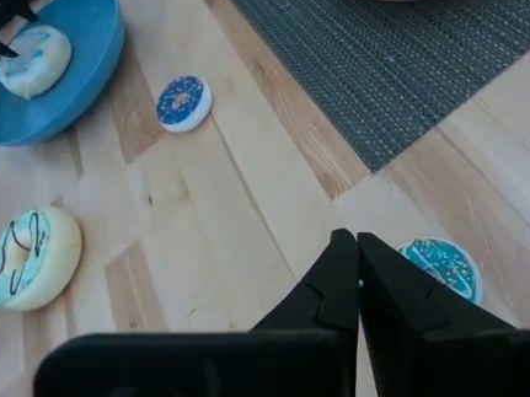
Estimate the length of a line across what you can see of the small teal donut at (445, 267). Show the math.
Actual size ~ 3.9 cm
Edge pixels: (412, 239), (481, 285)
Size in pixels = sqrt((481 - 412)**2 + (285 - 239)**2) = 83 px
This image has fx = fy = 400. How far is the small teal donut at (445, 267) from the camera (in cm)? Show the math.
Distance from the camera = focal length * actual size / size in pixels = 400 * 3.9 / 83 = 18.8 cm
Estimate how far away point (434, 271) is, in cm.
19.4
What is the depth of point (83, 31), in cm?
44.9
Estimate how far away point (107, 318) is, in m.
0.286
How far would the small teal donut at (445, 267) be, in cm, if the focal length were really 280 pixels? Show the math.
Distance from the camera = focal length * actual size / size in pixels = 280 * 3.9 / 83 = 13.2 cm
